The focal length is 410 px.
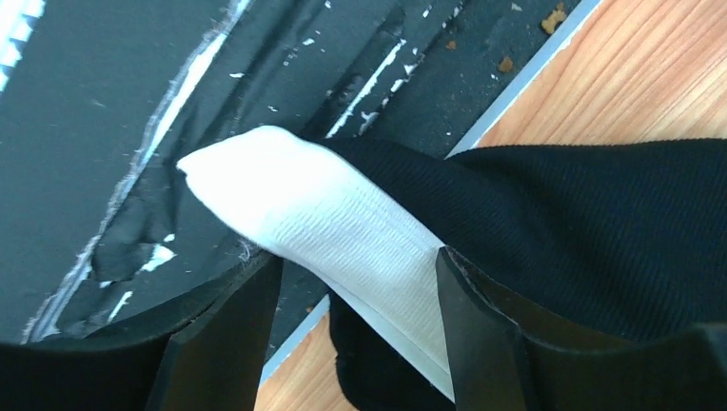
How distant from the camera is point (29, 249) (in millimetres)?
176

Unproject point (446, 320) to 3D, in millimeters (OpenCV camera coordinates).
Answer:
(27, 37, 131)

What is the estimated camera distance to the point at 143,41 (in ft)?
0.486

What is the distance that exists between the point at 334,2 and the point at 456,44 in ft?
0.159

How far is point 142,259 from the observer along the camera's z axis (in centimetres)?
18.1

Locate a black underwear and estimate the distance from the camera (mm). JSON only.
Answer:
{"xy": [622, 225], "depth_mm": 138}

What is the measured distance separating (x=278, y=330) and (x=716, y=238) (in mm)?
181

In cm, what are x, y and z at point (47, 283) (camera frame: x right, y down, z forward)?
(-13.9, 3.4, 18.2)

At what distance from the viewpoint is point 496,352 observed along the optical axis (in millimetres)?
81

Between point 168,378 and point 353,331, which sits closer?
point 168,378

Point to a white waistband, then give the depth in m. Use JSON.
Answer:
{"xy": [327, 214], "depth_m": 0.130}

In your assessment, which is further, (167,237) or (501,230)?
(167,237)

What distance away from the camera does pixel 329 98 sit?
15.9cm

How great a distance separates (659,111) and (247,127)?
6.49 inches

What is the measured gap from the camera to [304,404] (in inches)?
8.29

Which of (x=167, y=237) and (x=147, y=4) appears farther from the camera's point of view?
(x=167, y=237)

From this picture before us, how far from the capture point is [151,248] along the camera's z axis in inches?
7.06

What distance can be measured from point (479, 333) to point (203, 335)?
60 mm

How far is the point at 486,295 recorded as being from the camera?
98 mm
